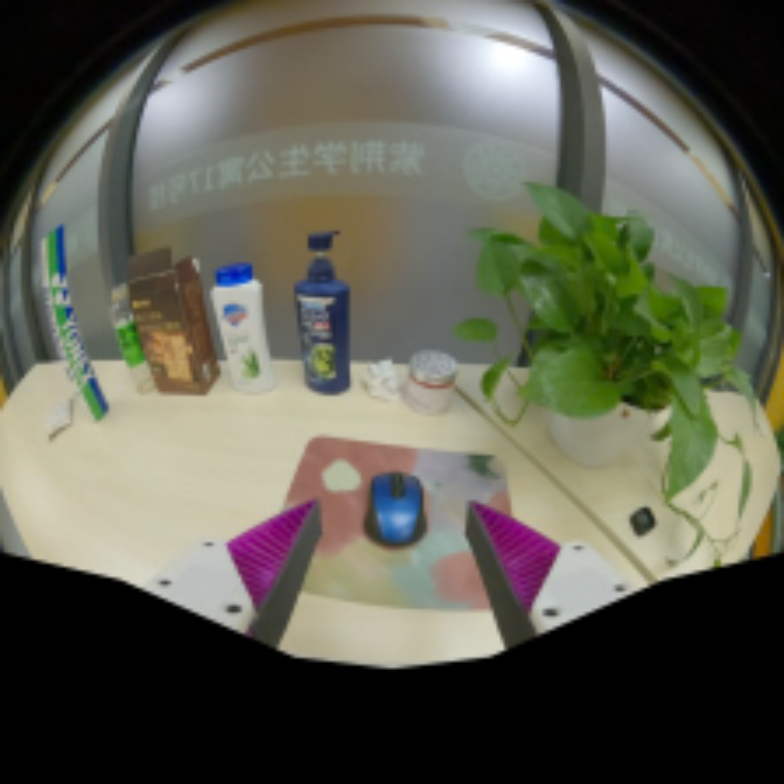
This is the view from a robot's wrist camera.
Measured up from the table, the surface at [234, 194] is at 31.5 centimetres.
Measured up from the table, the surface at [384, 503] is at 3.8 centimetres.
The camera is 29.9 centimetres above the table.
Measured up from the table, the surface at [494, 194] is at 31.8 centimetres.
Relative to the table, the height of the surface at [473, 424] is 0.0 centimetres.
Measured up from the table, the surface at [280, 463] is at 0.0 centimetres.
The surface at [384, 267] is 14.9 centimetres above the table.
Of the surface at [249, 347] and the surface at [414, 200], the surface at [414, 200] is higher.
